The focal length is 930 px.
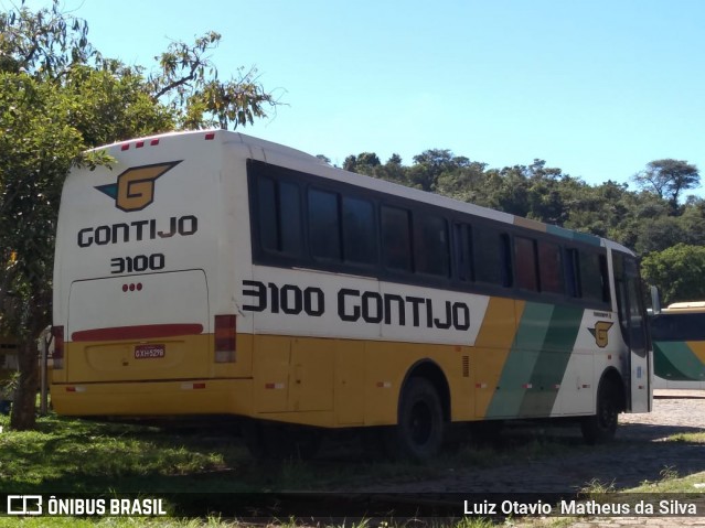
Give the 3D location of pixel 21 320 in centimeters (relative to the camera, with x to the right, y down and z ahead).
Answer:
(-503, 86, 1418)

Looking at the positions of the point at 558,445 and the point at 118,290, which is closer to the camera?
the point at 118,290

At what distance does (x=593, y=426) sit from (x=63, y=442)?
8280 mm

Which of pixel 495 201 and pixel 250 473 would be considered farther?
pixel 495 201

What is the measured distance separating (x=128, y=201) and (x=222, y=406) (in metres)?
2.44

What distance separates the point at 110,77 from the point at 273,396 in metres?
5.92

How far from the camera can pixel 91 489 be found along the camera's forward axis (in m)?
8.69

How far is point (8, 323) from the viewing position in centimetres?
1411

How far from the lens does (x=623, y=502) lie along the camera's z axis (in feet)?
26.2

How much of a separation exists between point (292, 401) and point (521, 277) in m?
5.47

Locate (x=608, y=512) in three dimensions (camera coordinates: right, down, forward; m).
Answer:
(2.06, 2.00, 7.52)

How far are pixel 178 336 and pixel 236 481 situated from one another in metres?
1.83

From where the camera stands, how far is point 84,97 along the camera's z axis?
12271 millimetres

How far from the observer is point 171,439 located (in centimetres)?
1372

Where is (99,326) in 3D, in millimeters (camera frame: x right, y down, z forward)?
(-2559, 637, 9444)

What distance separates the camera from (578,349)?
1487 cm

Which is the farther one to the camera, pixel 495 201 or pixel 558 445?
pixel 495 201

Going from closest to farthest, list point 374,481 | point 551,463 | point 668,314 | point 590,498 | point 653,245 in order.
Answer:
point 590,498, point 374,481, point 551,463, point 668,314, point 653,245

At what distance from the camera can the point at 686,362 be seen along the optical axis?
1267 inches

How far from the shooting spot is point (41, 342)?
590 inches

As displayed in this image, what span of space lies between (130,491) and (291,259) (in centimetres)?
270

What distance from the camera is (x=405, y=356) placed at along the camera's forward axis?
1102 centimetres

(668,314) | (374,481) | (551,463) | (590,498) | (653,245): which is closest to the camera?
(590,498)
